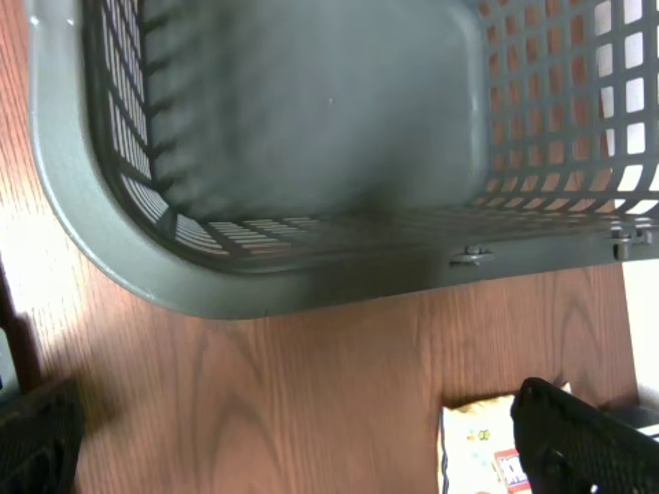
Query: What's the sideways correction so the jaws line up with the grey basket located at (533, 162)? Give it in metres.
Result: right: 0.238 m
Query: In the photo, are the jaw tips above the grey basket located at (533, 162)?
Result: no
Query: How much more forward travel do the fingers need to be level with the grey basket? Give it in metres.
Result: approximately 0.364 m
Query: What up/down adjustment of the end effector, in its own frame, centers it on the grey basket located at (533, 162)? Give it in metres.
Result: down: 0.046 m
